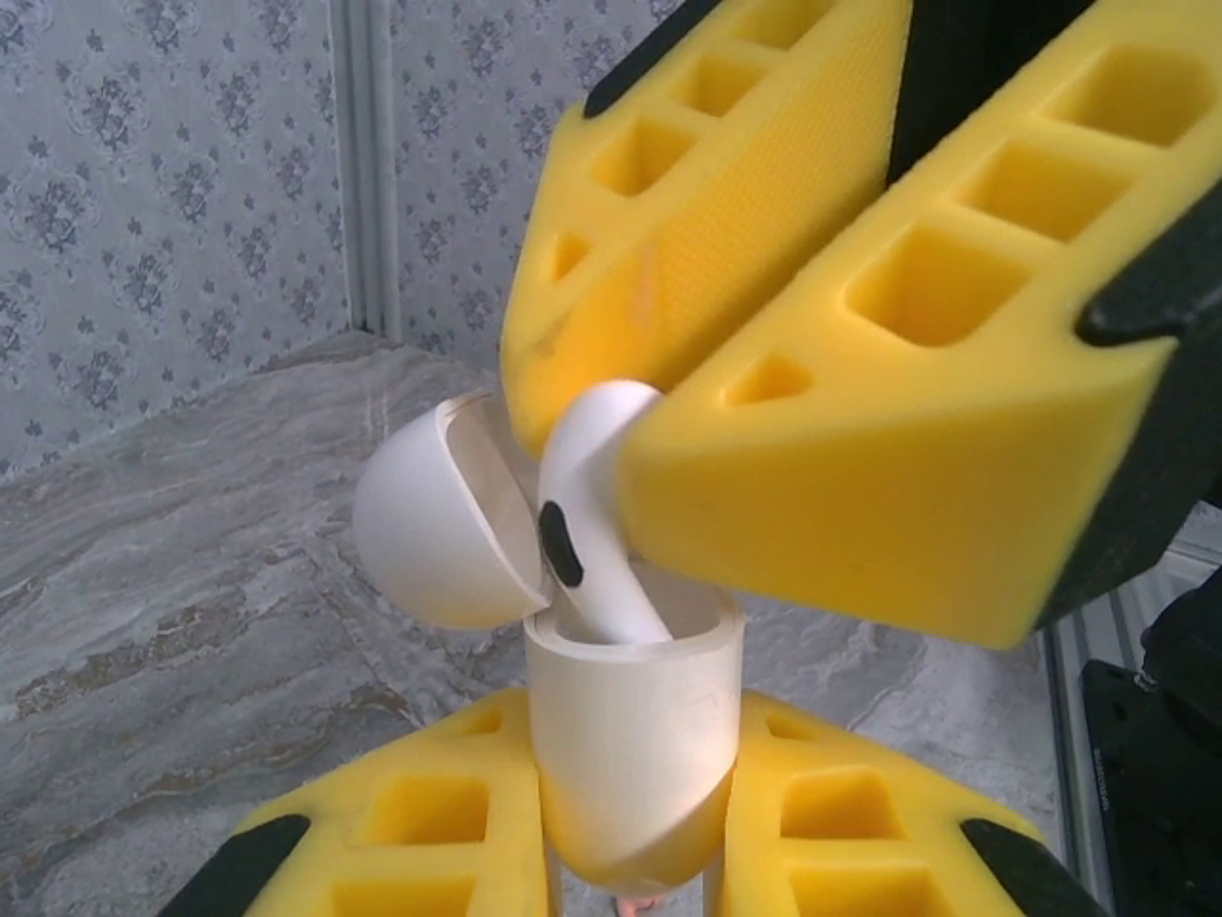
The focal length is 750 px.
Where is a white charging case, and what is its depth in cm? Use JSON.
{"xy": [631, 717], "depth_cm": 6.4}
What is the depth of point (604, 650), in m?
0.065
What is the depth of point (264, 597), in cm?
46.4
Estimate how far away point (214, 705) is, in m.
0.393
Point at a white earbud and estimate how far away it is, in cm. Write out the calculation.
Pixel: (596, 505)
Edge pixels: (594, 387), (607, 643)
Size in pixels = √((607 - 594)² + (643 - 387)²) = 256 px
Real size ≈ 2.3 cm
Depth = focal length · real size / size in pixels = 750 · 2.3 / 256 = 6.7 cm
